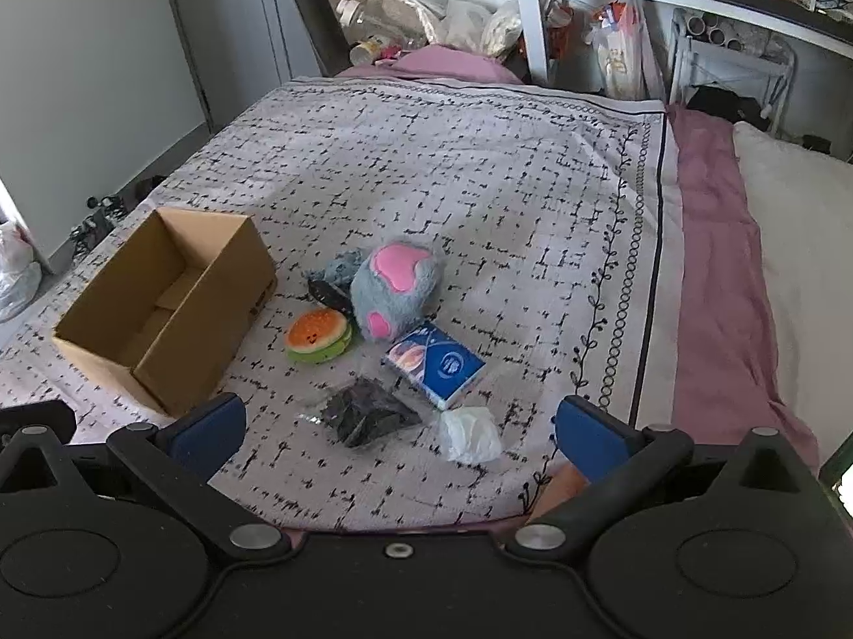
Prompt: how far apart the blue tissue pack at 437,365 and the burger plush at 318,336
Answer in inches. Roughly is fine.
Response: Around 4 inches, point to point.

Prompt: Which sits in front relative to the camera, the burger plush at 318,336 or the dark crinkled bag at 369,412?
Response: I'd say the dark crinkled bag.

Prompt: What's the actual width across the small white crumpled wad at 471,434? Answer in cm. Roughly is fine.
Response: About 4 centimeters across.

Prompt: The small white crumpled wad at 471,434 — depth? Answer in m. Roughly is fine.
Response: The camera is 0.34 meters from the small white crumpled wad at 471,434.

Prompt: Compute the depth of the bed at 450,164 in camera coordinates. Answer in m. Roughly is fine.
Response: Its depth is about 0.65 meters.

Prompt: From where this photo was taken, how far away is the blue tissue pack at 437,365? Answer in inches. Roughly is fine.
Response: The depth is 16 inches.

